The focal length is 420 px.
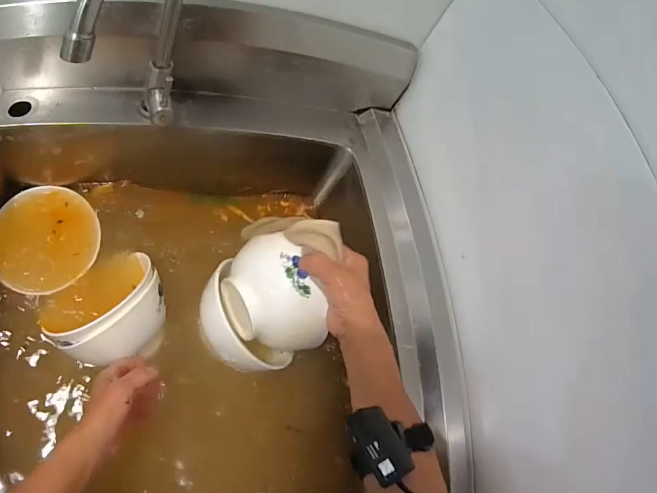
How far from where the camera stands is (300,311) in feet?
1.603

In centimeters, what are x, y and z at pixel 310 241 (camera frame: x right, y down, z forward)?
(-2.0, -0.6, 46.8)

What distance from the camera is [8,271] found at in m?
0.428

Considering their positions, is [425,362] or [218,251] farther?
[218,251]

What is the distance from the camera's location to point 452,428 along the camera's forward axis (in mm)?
431

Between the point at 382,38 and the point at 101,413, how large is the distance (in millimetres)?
599

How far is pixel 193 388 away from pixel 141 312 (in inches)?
4.76

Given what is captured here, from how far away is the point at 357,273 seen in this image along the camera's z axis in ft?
1.485

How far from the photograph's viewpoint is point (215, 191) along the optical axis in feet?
1.994

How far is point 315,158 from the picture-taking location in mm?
638

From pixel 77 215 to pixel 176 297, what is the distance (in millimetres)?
185

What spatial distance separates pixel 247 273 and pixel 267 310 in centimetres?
5.1

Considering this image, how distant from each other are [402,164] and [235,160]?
24.0 centimetres

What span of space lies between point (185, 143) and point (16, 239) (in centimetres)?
27.5

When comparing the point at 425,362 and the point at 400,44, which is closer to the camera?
the point at 425,362

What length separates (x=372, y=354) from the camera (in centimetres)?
41.3

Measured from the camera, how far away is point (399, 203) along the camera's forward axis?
0.541 metres

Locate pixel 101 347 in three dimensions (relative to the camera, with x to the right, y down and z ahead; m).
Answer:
(-0.260, 0.117, 0.419)

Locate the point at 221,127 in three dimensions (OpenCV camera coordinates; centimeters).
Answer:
(-13.8, -16.2, 53.3)

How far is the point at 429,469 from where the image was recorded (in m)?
0.337
